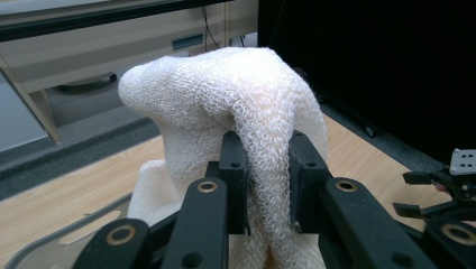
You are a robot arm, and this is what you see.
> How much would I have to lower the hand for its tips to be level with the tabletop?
0.315 m
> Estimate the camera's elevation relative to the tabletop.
0.395 m
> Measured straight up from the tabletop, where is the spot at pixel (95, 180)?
0.000 m
